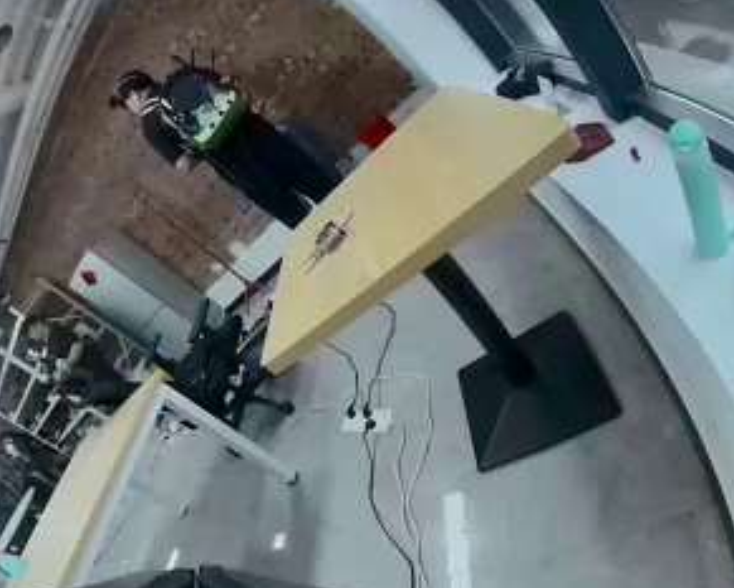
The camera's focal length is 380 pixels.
Q1. Find how much deeper pixel (155, 301) is than pixel (288, 569) in this image.
(A) 389 cm (B) 131 cm (C) 271 cm (D) 188 cm
A1. D

Q2. How far off is pixel (326, 54) from pixel (319, 261)?
(A) 65 cm (B) 128 cm (C) 492 cm (D) 251 cm
A2. D

Q3. Now determine: pixel (187, 475) or pixel (319, 261), which is farther from the camera?
(A) pixel (187, 475) (B) pixel (319, 261)
A3. A

Q4. What's the camera depth reading for pixel (316, 415)?
(A) 245 cm (B) 170 cm (C) 119 cm (D) 83 cm
A4. B

Q5. Tell me how far into the scene pixel (23, 359) sits, measured from the camera.
(A) 2235 cm (B) 324 cm (C) 1174 cm (D) 616 cm
A5. B

